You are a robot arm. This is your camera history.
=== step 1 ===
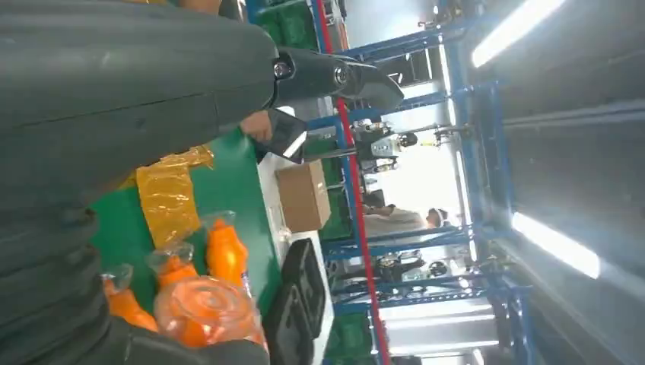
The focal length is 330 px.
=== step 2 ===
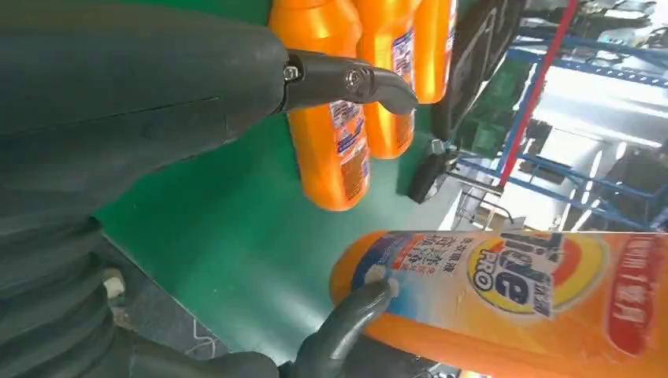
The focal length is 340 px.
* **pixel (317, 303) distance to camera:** 68 centimetres.
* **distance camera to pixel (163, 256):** 28 centimetres.
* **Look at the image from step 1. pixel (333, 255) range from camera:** 248 centimetres.
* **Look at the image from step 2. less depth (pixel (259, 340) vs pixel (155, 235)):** Pixel (155, 235).
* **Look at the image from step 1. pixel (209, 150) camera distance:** 65 centimetres.
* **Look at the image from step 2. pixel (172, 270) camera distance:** 30 centimetres.
